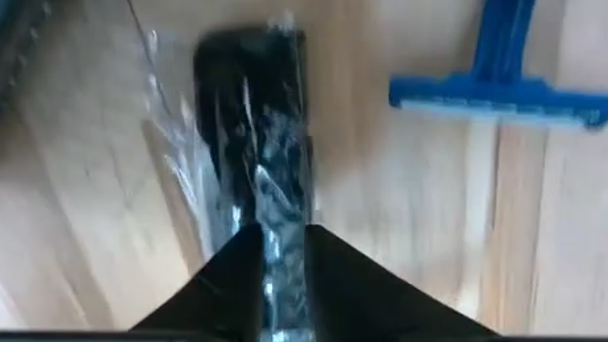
Which way, and how far, should the hand shift sideways to be centered on the blue razor @ (505, 74)?
=> right by 4.4 cm
In this image, is the bagged dark strip @ (254, 134) less than 2 cm from the tips of the fingers? True or false?
=> false
How much up or down, in end-effector terms, separates the jaws' aim from the blue razor @ (505, 74)?
=> up by 4.5 cm
